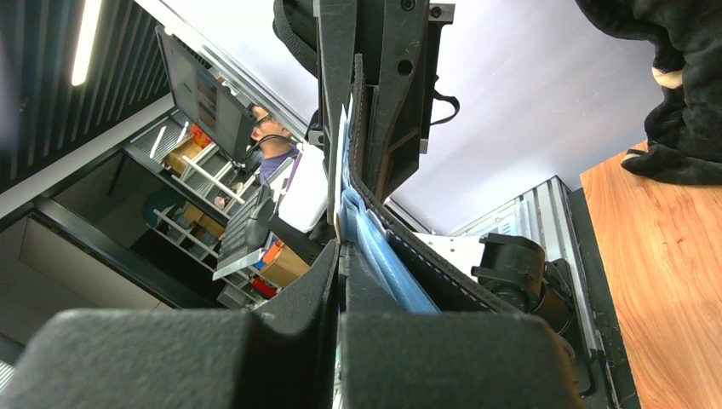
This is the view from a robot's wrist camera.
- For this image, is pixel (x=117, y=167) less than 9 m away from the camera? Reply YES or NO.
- YES
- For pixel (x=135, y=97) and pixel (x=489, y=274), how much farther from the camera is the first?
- About 3.83 m
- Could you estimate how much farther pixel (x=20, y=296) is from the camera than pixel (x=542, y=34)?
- About 3.12 m
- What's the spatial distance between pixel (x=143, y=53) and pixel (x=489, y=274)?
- About 4.51 m
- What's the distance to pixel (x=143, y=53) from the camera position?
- About 3.85 m
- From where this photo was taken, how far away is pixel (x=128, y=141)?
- About 4.17 m
